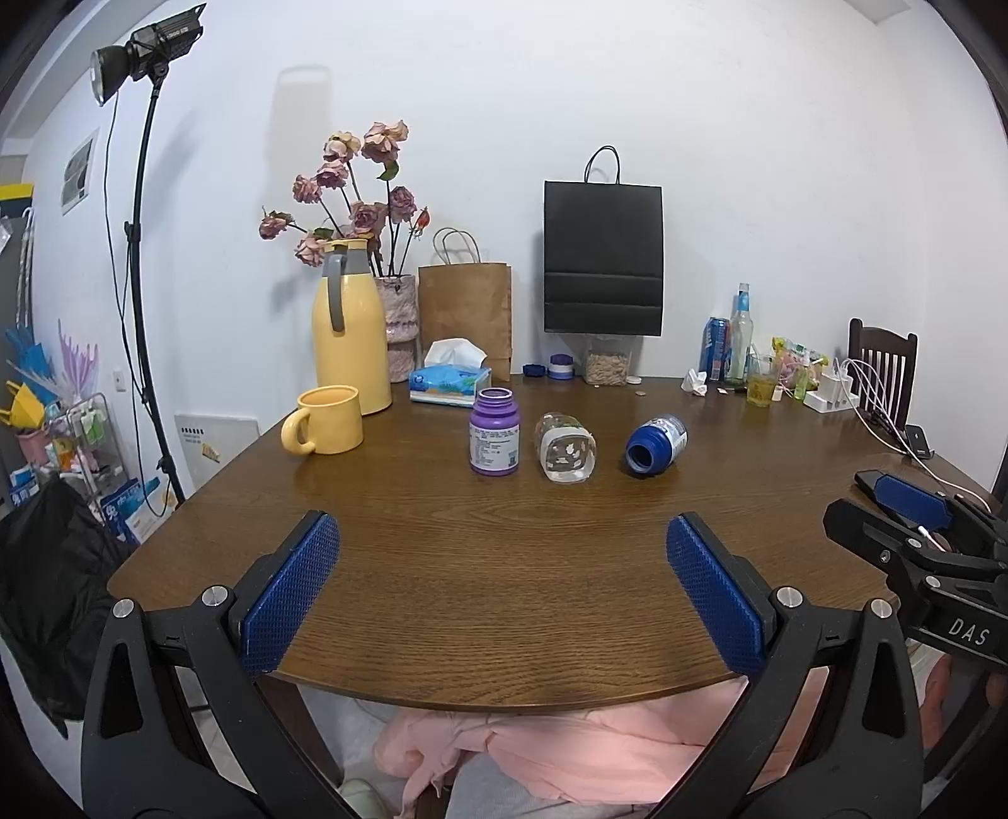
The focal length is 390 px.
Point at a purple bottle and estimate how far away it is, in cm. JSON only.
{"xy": [494, 440], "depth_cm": 45.5}
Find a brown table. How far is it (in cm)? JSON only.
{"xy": [504, 567], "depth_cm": 32.1}
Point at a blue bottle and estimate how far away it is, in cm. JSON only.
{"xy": [655, 443], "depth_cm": 44.7}
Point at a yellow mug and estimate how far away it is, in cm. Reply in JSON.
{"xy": [326, 421], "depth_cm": 49.8}
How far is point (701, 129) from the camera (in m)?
0.708
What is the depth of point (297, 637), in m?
0.224
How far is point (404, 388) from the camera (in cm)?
80.5
